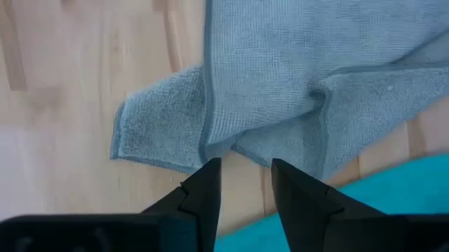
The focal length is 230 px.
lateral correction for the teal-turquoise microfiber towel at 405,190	Right
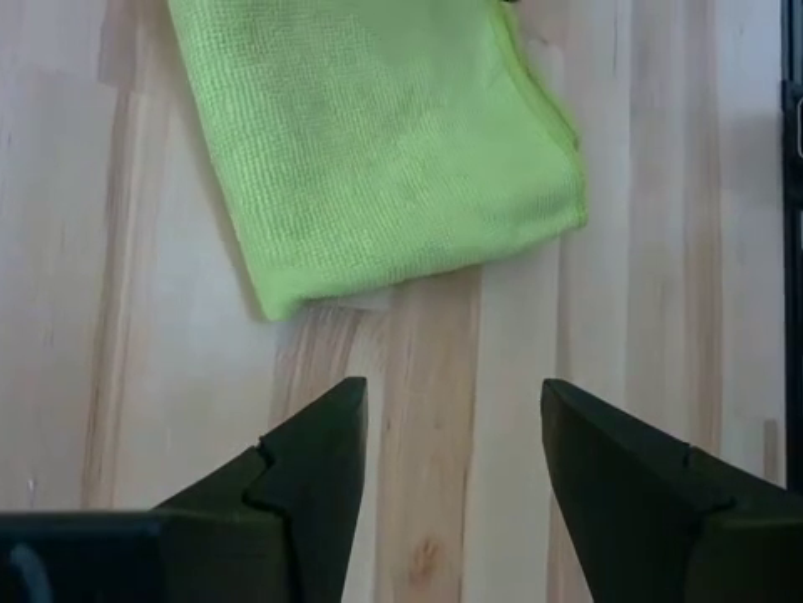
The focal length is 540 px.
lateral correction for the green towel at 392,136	Left
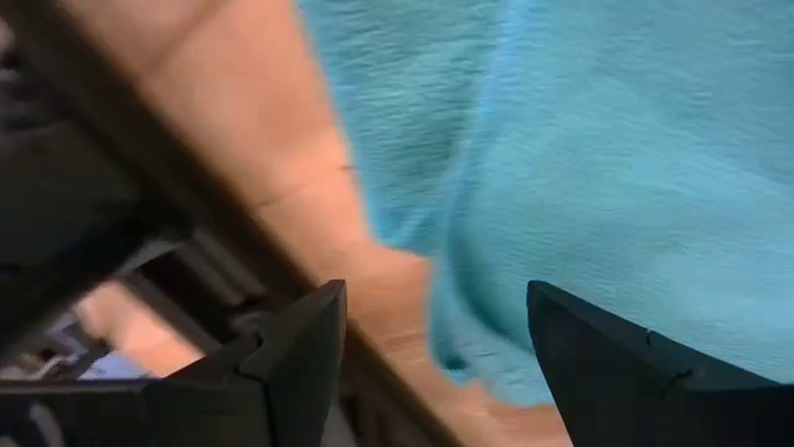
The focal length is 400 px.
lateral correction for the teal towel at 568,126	Right
